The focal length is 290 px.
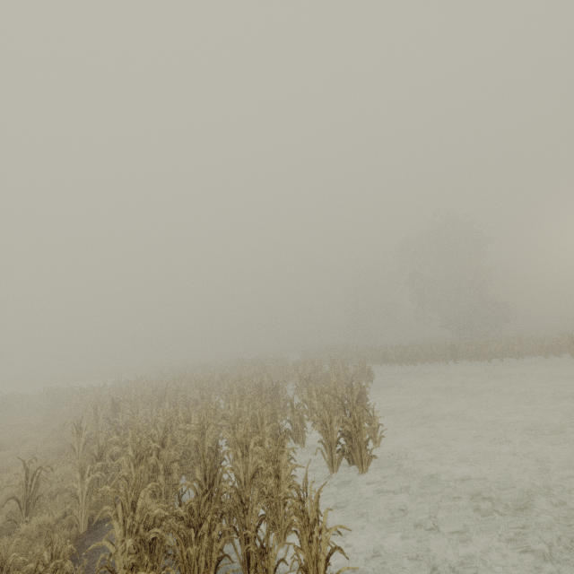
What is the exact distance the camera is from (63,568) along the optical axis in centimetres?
391

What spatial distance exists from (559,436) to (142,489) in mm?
12060

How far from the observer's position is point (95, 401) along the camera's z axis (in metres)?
16.8

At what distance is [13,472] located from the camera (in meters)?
9.02

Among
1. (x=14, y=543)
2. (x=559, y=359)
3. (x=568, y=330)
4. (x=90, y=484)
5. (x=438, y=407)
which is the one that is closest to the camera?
(x=14, y=543)

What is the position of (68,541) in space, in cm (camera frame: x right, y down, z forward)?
(-408, 475, 537)

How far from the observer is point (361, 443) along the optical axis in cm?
776

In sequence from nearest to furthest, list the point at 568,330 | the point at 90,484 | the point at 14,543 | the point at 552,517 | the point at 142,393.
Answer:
the point at 14,543 < the point at 552,517 < the point at 90,484 < the point at 142,393 < the point at 568,330

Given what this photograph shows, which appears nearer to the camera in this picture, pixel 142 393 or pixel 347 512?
pixel 347 512

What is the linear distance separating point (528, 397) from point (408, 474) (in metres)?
9.96

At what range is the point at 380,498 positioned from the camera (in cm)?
672

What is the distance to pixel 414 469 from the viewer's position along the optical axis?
7.93m

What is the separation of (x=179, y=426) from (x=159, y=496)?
2402 mm

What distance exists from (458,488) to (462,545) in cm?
205

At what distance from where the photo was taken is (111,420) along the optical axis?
38.7 ft

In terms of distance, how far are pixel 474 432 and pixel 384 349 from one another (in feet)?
65.8

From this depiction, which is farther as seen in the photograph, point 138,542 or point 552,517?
point 552,517

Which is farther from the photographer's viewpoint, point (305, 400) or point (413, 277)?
point (413, 277)
